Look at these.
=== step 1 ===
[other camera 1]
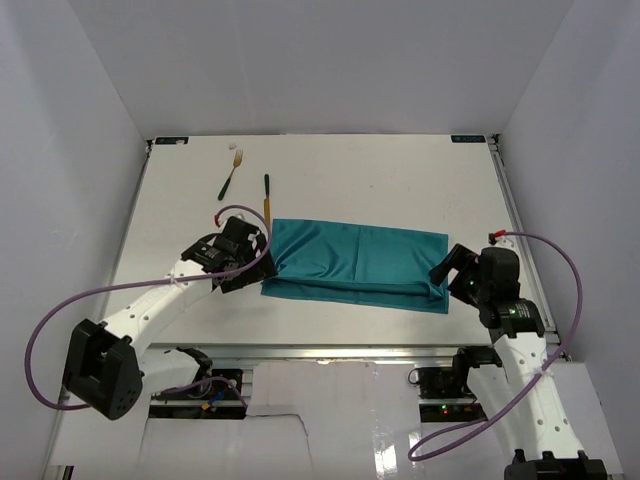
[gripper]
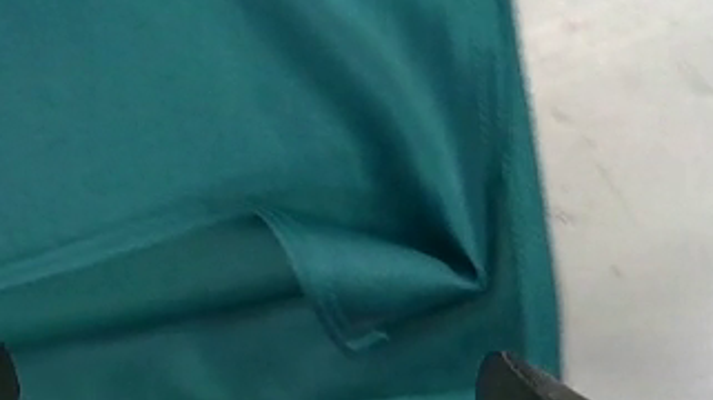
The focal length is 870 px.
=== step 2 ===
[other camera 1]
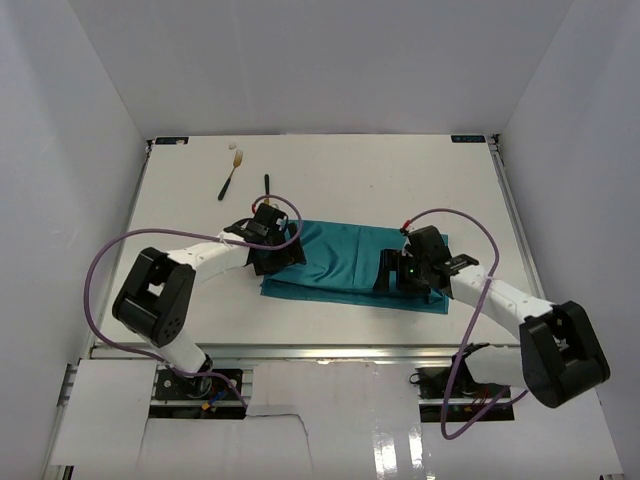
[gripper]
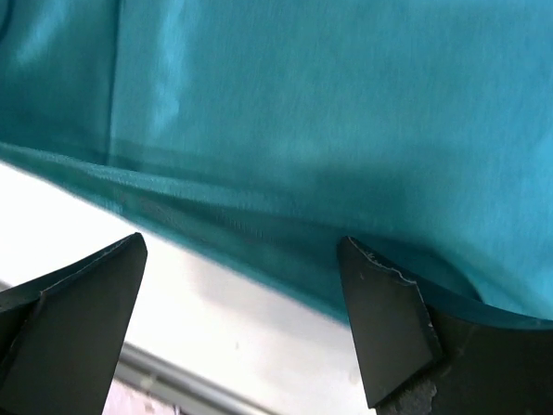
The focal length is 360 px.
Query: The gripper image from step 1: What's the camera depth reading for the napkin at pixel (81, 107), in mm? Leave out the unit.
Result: 279
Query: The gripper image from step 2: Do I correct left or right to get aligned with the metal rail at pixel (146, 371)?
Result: left
